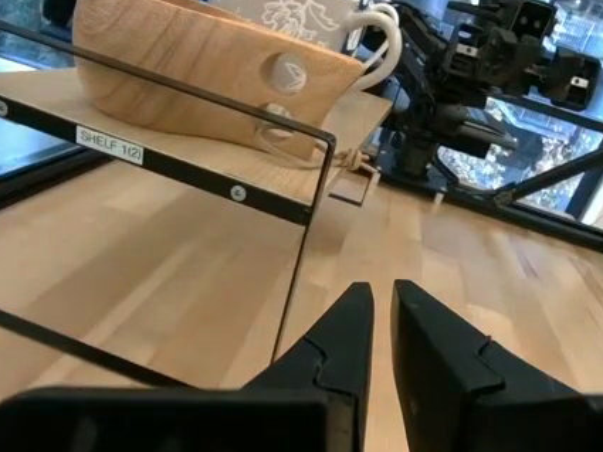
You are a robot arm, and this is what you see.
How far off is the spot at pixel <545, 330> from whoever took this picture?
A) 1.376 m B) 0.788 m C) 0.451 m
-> C
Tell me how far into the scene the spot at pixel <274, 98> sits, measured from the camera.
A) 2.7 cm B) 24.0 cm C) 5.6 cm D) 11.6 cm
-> B
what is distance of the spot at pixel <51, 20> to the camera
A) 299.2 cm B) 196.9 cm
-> A
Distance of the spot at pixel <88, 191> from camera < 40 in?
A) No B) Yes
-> B
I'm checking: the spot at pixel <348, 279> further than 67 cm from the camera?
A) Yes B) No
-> B
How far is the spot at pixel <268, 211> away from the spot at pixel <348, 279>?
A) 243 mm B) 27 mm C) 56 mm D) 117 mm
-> A
